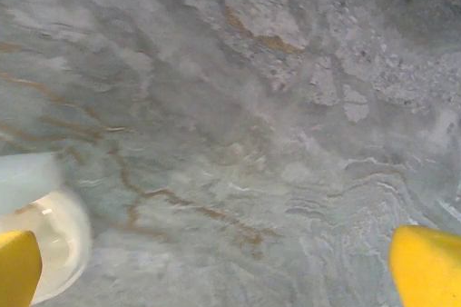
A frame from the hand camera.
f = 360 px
Input: What direction, left or right, puts the gripper in line with the white round charging case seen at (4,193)?
Options: right | left
Output: left
Input: In the approach direction, what's the distance between the fingertips and the white round charging case?
Output: 1.9 centimetres.
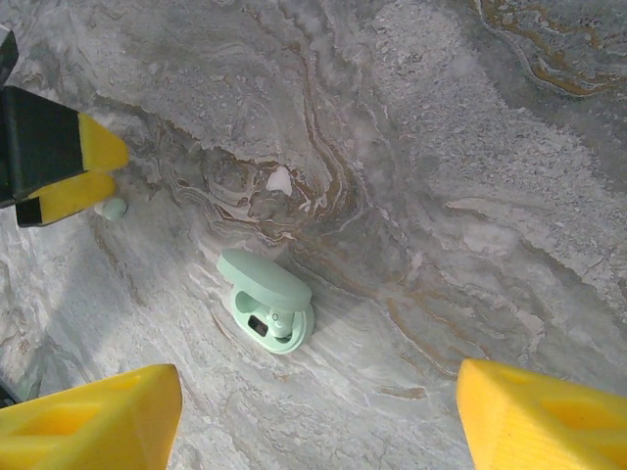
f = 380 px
Input: What direction, left or right, puts the gripper in line with the charging case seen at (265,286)?
Options: right | left
Output: left
Input: In the approach direction, what's the distance between the fingertips and the earbud?
Options: 5.4 centimetres | 21.7 centimetres | 10.9 centimetres | 43.4 centimetres
Output: 10.9 centimetres
